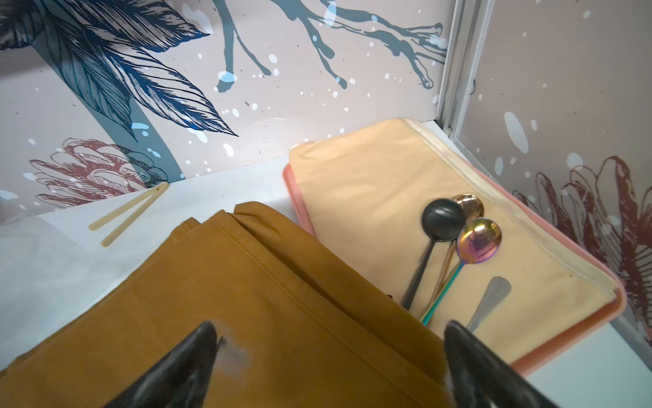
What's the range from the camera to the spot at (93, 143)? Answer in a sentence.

Relative to the camera, the spot at (93, 143) sits at a depth of 17.4 in.

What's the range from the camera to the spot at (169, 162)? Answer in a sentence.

Relative to the camera, the spot at (169, 162) sits at a depth of 19.0 in.

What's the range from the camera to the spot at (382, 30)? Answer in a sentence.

Relative to the camera, the spot at (382, 30) sits at a depth of 15.7 in.

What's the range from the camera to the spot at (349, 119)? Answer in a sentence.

Relative to the camera, the spot at (349, 119) sits at a depth of 19.1 in.

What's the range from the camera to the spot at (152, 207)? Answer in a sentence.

Relative to the camera, the spot at (152, 207) sits at a depth of 17.0 in.

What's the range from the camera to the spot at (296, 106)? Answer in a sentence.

Relative to the camera, the spot at (296, 106) sits at a depth of 17.9 in.

